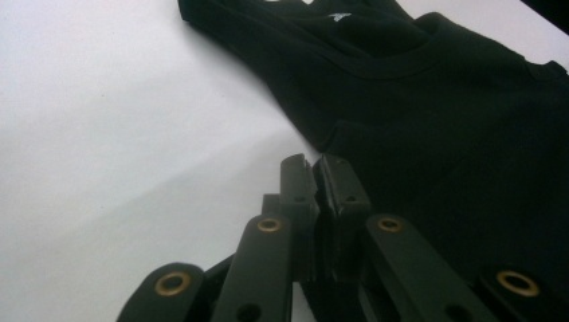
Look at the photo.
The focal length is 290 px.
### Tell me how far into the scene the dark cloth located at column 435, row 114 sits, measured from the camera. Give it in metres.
0.194

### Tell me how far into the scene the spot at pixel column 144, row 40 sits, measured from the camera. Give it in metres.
0.179

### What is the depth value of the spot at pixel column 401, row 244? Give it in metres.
0.066

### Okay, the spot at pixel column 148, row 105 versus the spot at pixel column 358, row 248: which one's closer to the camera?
spot at pixel column 358, row 248

